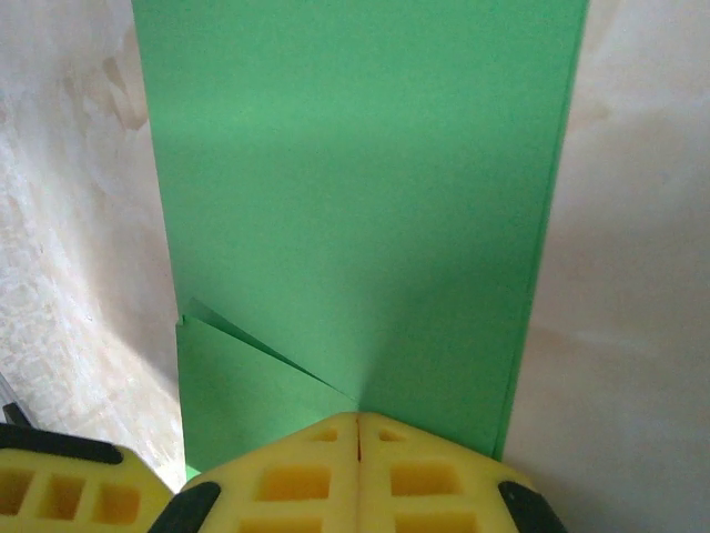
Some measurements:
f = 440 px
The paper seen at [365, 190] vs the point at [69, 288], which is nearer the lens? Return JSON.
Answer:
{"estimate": "paper seen at [365, 190]"}
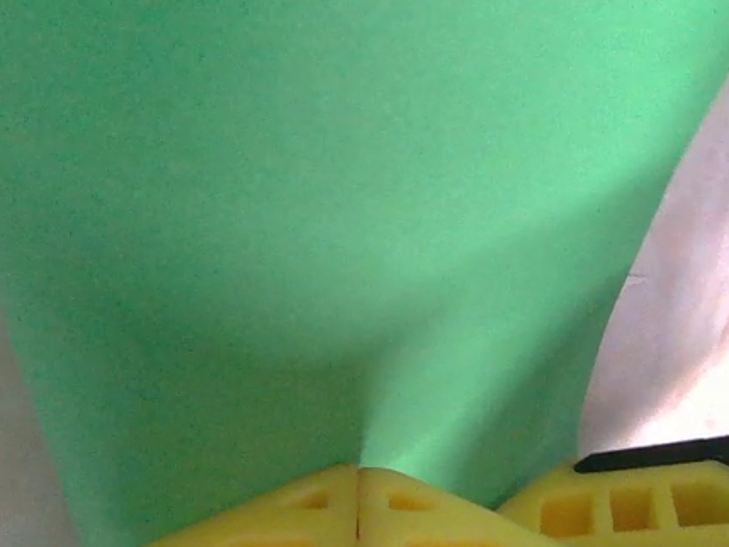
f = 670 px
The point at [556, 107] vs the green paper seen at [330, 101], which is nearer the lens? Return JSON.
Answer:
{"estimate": "green paper seen at [330, 101]"}
